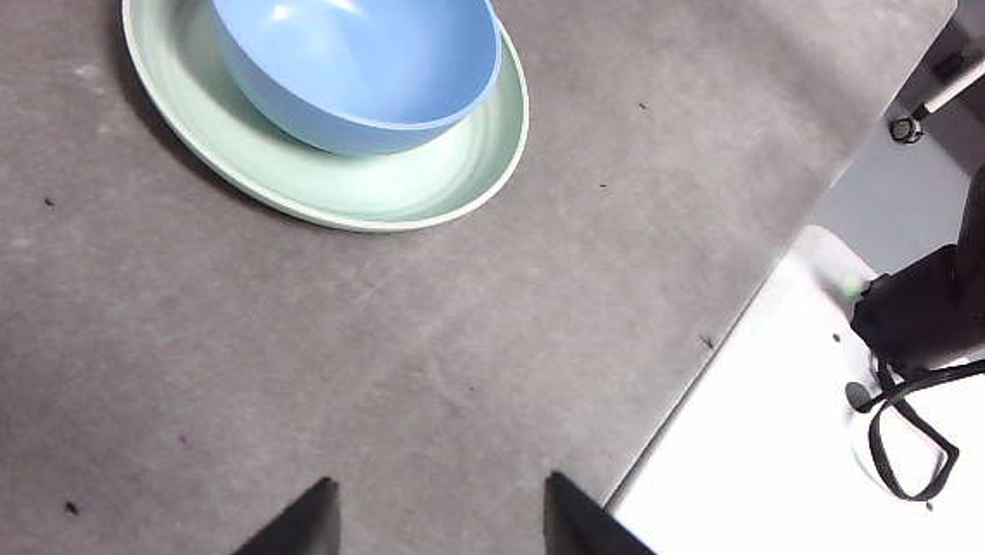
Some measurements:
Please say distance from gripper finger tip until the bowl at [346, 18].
~14 inches
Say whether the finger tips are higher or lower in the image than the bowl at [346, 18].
lower
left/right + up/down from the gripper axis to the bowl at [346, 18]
left 2 inches and up 3 inches
